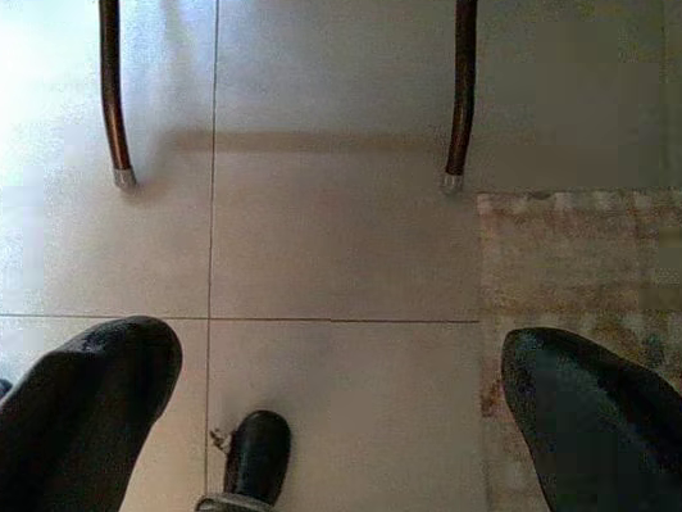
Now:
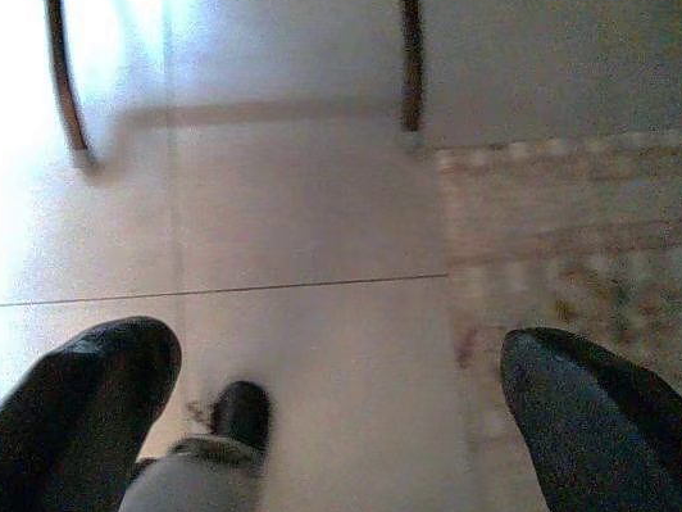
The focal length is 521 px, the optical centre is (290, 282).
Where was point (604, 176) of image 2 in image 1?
[649, 233]
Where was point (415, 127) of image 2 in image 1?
[458, 170]
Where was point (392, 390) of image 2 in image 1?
[413, 434]
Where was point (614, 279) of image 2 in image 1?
[650, 340]
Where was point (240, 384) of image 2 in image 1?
[260, 413]
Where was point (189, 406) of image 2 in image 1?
[211, 433]
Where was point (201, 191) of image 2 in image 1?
[238, 218]
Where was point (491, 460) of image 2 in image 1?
out of view
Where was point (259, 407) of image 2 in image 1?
[278, 438]
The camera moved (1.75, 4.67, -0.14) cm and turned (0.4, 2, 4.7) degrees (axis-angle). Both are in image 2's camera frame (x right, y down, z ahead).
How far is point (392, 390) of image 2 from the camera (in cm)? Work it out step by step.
Match in image 1: (413, 434)
Lens distortion: small
Without the rotation = (413, 434) rotated by (-0.4, -2, -4.7) degrees = (406, 427)
Disparity in y = 427 − 390 = 37 px
Pixels from centre = 427 − 282 = 145 px
Depth = (focal length × move down − pixels from centre × move ahead) / disparity = (521 × 4.67 − 145 × (-0.14)) / 37 = (2433.07 − (-20.3)) / 37 = 2453.37 / 37 = 66.3 cm
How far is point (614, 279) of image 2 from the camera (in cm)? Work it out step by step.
Match in image 1: (650, 340)
Lens distortion: small
Without the rotation = (650, 340) rotated by (-0.4, -2, -4.7) degrees = (628, 314)
Disparity in y = 314 − 279 = 35 px
Pixels from centre = 314 − 282 = 32 px
Depth = (focal length × move down − pixels from centre × move ahead) / disparity = (521 × 4.67 − 32 × (-0.14)) / 35 = (2433.07 − (-4.48)) / 35 = 2437.55 / 35 = 69.6 cm
